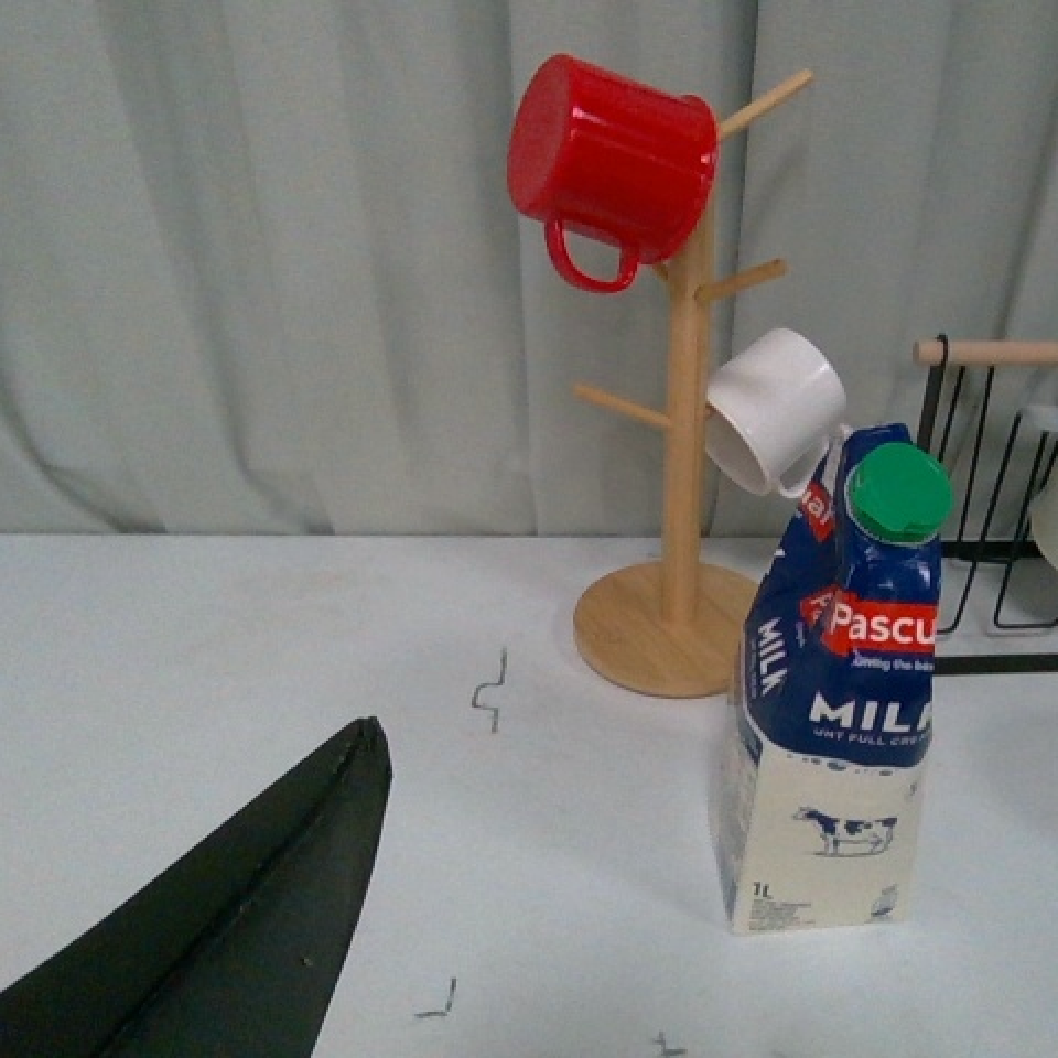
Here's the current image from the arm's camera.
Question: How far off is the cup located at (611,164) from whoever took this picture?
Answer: I'd estimate 35.8 cm.

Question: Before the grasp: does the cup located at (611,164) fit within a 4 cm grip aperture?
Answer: No.

